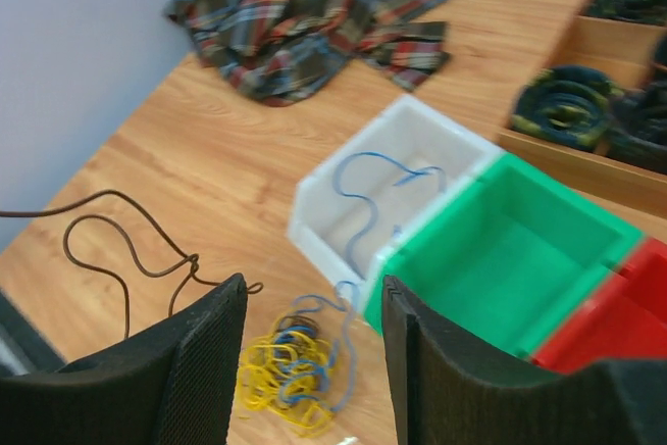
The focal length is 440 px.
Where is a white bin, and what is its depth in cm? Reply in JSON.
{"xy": [410, 134], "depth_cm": 45.9}
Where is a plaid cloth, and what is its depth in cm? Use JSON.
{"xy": [280, 35], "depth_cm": 61.9}
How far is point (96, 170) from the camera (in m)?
0.65
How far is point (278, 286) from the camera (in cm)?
45.9
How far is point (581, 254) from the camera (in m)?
0.36
